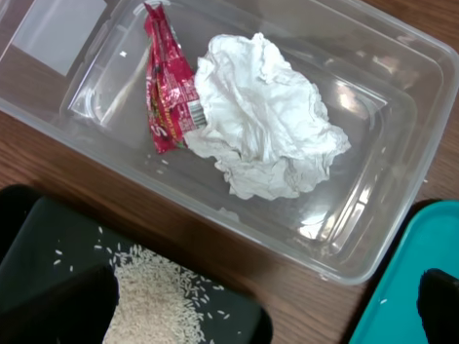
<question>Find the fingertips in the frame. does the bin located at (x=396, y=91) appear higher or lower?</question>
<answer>The bin located at (x=396, y=91) is higher in the frame.</answer>
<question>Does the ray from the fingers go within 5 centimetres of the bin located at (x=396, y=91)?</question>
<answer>no</answer>
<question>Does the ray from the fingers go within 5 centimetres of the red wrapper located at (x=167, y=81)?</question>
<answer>no</answer>
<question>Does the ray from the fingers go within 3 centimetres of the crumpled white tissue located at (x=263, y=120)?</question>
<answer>yes</answer>
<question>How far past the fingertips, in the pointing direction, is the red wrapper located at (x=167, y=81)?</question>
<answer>For the fingertips to be even with the red wrapper located at (x=167, y=81), the arm must advance 235 millimetres.</answer>
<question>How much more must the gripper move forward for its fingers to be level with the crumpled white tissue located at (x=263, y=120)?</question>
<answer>The fingertips would draw even with the crumpled white tissue located at (x=263, y=120) after a forward move of 209 millimetres.</answer>
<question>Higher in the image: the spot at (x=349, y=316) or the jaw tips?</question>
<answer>In the image, the jaw tips appear higher than the spot at (x=349, y=316).</answer>
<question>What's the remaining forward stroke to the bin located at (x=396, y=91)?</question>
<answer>The bin located at (x=396, y=91) lies ahead of the gripper tips, along the gripper axis, by 256 millimetres.</answer>
